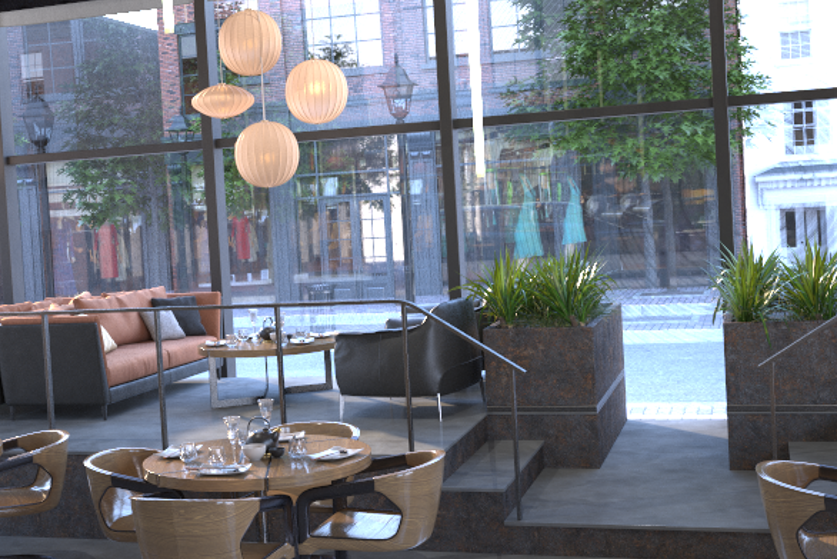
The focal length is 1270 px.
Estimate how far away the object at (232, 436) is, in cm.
583.2
